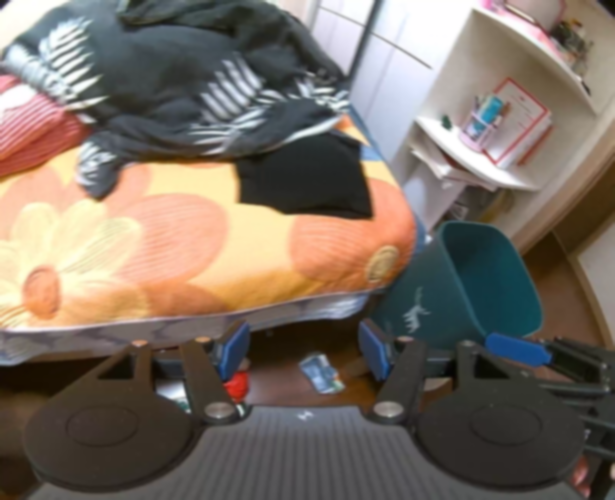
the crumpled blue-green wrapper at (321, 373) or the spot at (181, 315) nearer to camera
the spot at (181, 315)
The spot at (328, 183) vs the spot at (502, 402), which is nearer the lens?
the spot at (502, 402)
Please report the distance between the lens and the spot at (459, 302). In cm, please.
36.5cm
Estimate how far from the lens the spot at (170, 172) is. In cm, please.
43.1cm
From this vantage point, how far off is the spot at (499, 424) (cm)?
4.5cm
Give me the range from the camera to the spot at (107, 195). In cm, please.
37.5cm
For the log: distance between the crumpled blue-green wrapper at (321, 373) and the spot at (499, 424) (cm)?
69.5cm
